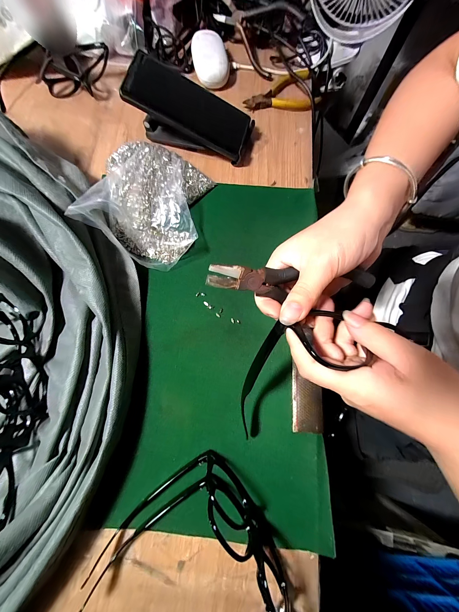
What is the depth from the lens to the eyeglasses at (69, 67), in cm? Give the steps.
Edges: (40, 70), (105, 70)
True size across the line of sight ≈ 10.3 cm
Apparent size = 105 - 40 = 65 px
Focal length ≈ 230 px
Depth = focal length · true size / apparent size = 230 · 10.3 / 65 = 36.4 cm
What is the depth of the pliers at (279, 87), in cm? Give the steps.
Edges: (242, 103), (311, 103)
True size across the line of sight ≈ 11.1 cm
Apparent size = 311 - 242 = 69 px
Depth = focal length · true size / apparent size = 230 · 11.1 / 69 = 37.0 cm
